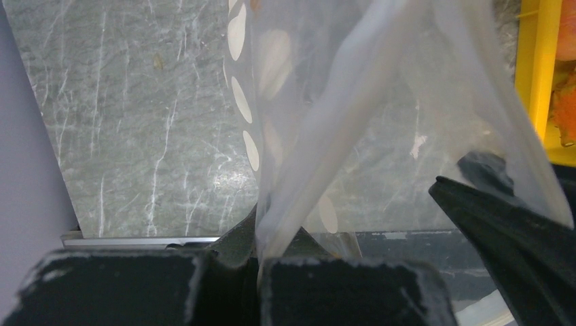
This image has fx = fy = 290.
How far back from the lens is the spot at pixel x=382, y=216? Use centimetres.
40.5 centimetres.
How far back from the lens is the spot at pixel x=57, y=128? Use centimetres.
40.9 centimetres.
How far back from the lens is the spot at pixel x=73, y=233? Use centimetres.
46.8 centimetres.
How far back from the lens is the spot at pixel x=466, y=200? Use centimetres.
10.1 centimetres.
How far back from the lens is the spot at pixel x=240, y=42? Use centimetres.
34.7 centimetres.
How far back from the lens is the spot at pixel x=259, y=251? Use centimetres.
8.0 centimetres.
